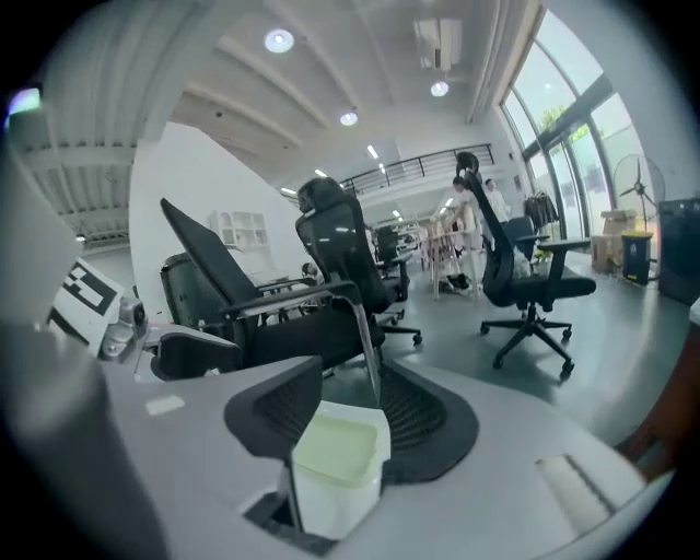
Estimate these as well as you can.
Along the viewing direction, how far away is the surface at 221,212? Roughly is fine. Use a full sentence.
The camera is separated from the surface at 221,212 by 210 cm.

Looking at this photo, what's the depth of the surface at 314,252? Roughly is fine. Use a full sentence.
From the lens, the surface at 314,252 is about 95 cm away.

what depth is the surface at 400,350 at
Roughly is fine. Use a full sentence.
In this image, the depth of the surface at 400,350 is roughly 106 cm.

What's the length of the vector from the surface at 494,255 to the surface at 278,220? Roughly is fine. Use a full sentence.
The distance separating the surface at 494,255 and the surface at 278,220 is roughly 379 cm.

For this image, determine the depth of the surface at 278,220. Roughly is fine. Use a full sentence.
The camera sees the surface at 278,220 at a depth of 339 cm.

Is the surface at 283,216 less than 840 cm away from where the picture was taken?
Yep

